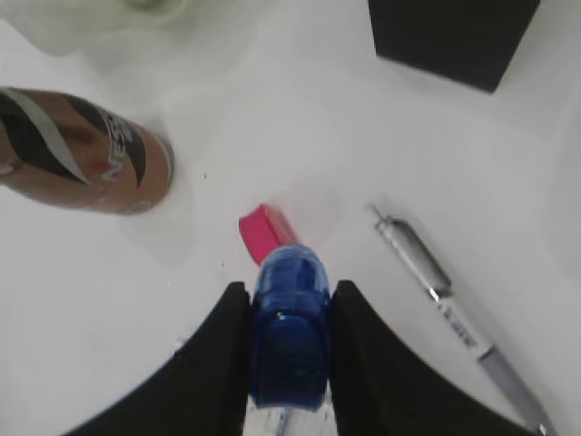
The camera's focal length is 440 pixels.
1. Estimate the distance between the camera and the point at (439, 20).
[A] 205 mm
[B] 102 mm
[A] 205 mm
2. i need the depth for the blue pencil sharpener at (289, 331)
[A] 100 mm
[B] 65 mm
[A] 100 mm
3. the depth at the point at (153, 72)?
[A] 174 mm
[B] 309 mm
[B] 309 mm
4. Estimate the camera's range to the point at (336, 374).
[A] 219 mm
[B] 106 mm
[B] 106 mm
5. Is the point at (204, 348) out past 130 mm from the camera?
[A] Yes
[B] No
[B] No
